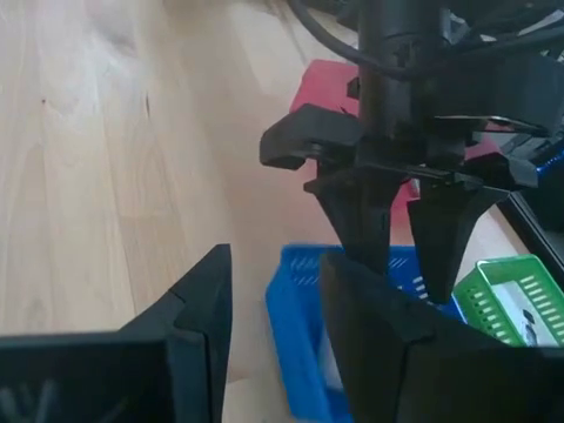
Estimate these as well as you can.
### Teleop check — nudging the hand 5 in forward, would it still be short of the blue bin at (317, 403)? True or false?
False

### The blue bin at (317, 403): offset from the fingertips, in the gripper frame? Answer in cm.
Right 2.6 cm, down 11.7 cm and forward 6.1 cm

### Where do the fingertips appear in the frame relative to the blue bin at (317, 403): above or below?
Above

